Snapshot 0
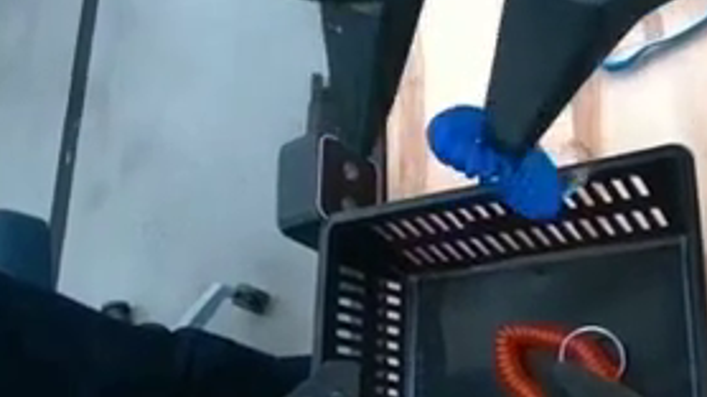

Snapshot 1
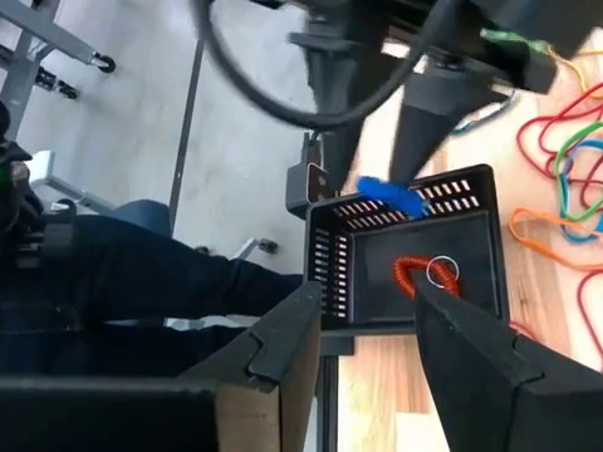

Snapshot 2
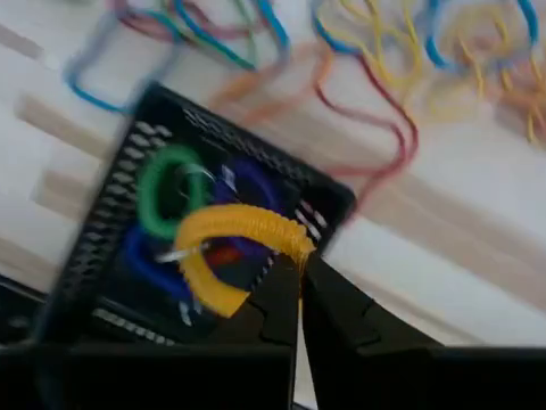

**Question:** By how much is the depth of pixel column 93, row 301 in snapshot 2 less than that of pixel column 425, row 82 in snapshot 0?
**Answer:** 198 mm

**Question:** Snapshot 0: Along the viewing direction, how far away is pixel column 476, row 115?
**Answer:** About 240 mm

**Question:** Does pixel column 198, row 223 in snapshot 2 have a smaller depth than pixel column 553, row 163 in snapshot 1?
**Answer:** Yes

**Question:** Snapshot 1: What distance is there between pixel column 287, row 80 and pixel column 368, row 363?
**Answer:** About 1723 mm

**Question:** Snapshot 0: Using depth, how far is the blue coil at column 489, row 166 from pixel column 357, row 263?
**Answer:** About 142 mm

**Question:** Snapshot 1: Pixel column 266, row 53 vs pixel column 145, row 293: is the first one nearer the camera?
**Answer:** No

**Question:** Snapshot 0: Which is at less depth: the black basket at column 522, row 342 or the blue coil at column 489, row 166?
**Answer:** The blue coil

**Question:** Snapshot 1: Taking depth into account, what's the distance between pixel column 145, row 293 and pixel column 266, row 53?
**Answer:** About 1582 mm

